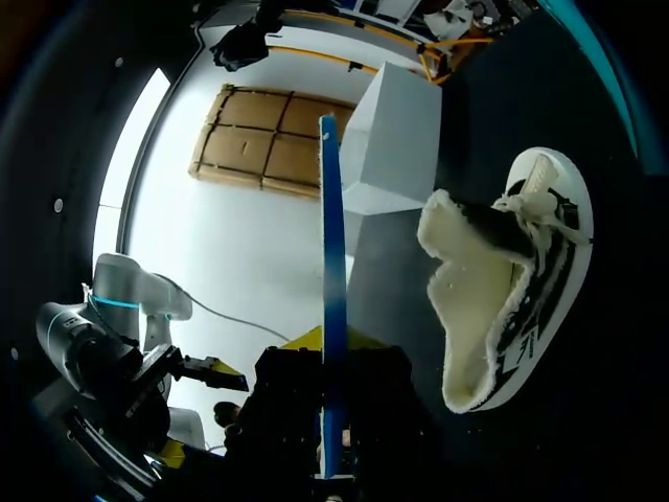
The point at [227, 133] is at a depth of 52.0 in.
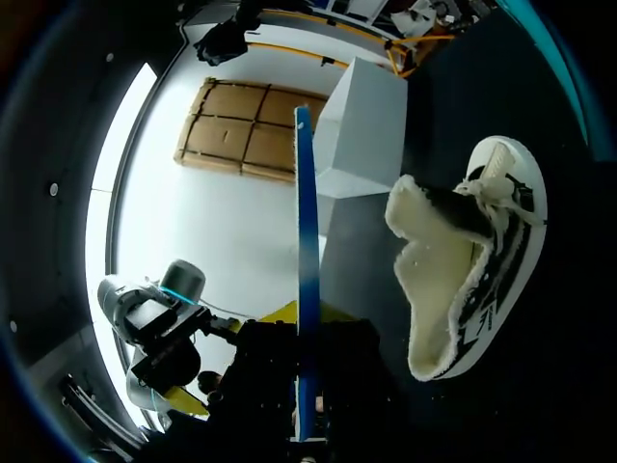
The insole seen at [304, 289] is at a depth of 3.2 in.
